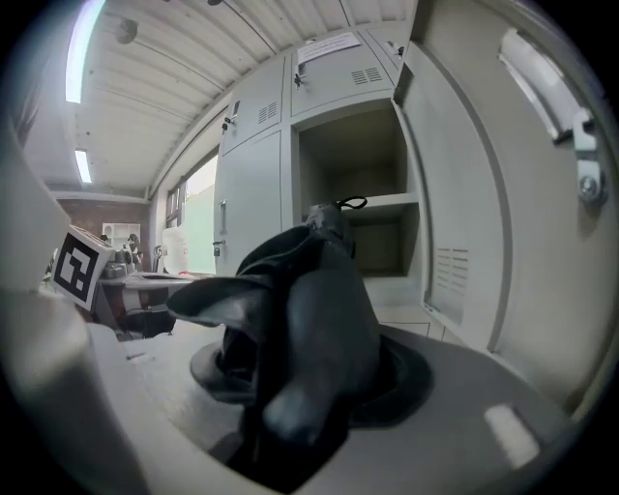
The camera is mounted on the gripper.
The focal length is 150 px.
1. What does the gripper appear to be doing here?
It seems to be moving a dark item to or from an open compartment.
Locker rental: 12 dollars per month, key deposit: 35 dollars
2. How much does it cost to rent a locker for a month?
12 dollars
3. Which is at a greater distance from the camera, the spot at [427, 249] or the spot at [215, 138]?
the spot at [215, 138]
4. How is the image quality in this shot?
Slightly soft, with dark fisheye corners
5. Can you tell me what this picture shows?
It is a fisheye view from a gripper, with dark jaws and a dark item in front of a bank of grey metal cabinets in a room with a ribbed ceiling.
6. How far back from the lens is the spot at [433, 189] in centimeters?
18.0 cm
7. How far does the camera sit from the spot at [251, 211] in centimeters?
35.7 cm
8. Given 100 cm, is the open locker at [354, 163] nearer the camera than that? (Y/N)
Y
